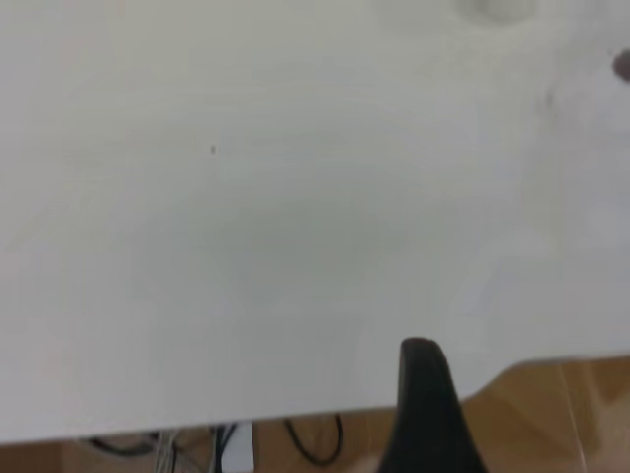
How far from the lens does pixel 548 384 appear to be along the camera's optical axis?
1190mm

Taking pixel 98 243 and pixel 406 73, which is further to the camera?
pixel 406 73

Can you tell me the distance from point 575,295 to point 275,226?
248mm

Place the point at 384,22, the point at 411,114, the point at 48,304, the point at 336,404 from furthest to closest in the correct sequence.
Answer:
the point at 384,22 → the point at 411,114 → the point at 48,304 → the point at 336,404

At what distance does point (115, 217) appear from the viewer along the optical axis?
52.4 cm

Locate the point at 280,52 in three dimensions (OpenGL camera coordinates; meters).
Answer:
(-0.032, 0.174, -0.579)

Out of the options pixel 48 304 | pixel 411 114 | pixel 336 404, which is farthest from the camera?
pixel 411 114

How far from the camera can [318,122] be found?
549mm

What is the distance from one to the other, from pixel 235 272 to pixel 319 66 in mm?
213

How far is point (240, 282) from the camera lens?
1.631ft

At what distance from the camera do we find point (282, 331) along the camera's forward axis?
1.578 feet

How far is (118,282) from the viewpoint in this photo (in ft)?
1.648

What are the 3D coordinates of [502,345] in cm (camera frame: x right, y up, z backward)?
(14.5, -8.4, -46.9)

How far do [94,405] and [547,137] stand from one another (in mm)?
436

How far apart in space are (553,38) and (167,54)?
0.363 m

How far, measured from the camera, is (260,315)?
1.597 ft

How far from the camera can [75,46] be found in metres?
0.590

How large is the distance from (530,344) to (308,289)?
0.178m

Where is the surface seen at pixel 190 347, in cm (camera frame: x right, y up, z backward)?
(-9.9, -8.8, -48.0)

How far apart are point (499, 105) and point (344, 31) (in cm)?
16.3

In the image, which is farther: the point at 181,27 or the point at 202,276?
the point at 181,27

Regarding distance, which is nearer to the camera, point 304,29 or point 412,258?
point 412,258

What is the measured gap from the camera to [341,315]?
0.484 meters
